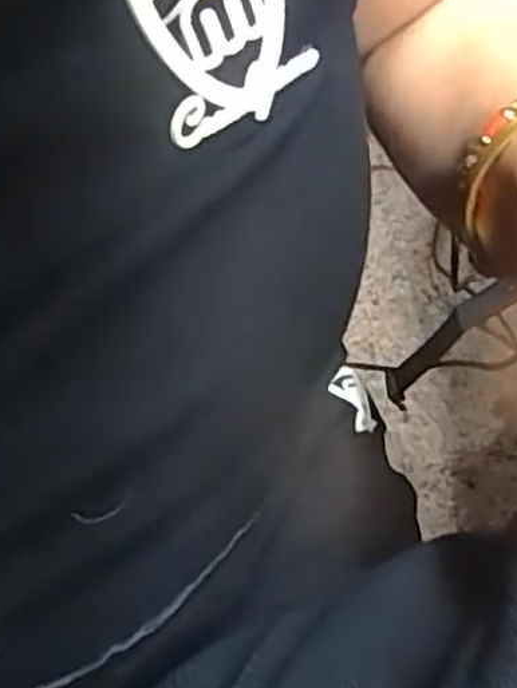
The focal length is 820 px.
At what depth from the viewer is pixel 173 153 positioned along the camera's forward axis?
176mm

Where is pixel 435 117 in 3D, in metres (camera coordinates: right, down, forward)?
(0.059, -0.074, 0.281)

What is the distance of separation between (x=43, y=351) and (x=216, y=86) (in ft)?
0.21

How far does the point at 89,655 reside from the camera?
24.4 cm

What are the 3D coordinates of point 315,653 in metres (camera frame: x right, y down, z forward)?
(0.017, 0.090, 0.232)

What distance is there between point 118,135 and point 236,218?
0.111ft

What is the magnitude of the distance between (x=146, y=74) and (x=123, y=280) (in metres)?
0.04

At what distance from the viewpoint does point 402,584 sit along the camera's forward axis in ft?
0.77

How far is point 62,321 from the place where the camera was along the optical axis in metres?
0.17

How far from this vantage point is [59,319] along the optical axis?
0.17m

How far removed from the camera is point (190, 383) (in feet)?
0.62

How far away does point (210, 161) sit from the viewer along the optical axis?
0.18 m

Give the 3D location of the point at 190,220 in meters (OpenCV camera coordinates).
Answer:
(-0.015, -0.027, 0.183)

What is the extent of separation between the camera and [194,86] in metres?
0.17

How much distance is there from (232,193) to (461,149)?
0.11 metres

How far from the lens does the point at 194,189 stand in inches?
7.13

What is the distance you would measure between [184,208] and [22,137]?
0.123 feet
